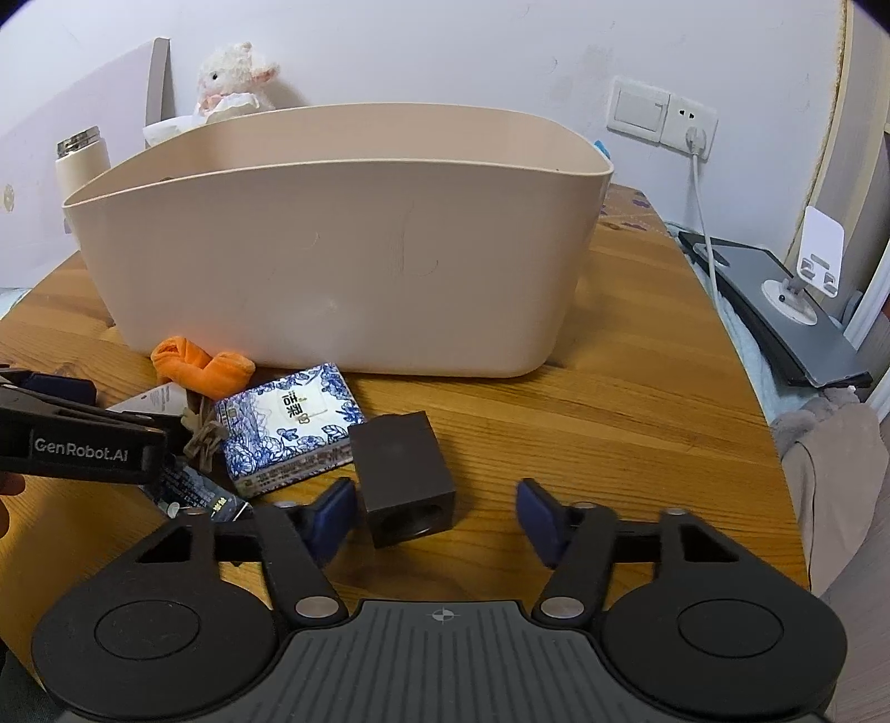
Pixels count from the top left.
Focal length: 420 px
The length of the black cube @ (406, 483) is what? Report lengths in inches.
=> around 2.0 in
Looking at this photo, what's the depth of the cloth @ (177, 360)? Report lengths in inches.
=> around 7.4 in
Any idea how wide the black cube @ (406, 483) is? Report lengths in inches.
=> around 1.2 in
